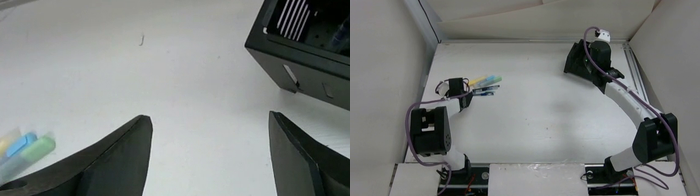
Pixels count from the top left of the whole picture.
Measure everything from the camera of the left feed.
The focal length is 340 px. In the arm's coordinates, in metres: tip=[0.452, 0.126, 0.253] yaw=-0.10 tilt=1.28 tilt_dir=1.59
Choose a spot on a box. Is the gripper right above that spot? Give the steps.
Box: at (347, 89)
Where the gripper would land: (300, 172)
Gap right in the picture ≈ 0.058 m
Gap up in the picture ≈ 0.046 m
Picture right, in the arm's axes = (cos(yaw), sin(yaw)) = (cos(-0.10), sin(-0.10)) = (0.995, -0.100)
Picture up, in the arm's axes = (-sin(yaw), cos(yaw)) = (0.100, 0.995)
Move = gap right * picture right + gap up * picture up = 0.058 * (0.995, -0.100) + 0.046 * (0.100, 0.995) = (0.062, 0.040) m
Goal = tip + move = (0.452, 0.126) + (0.062, 0.040) = (0.514, 0.166) m
Length of the move = sqrt(0.062^2 + 0.040^2) = 0.074 m
Lined up (within 0.02 m)? 0.074 >= 0.02, so no
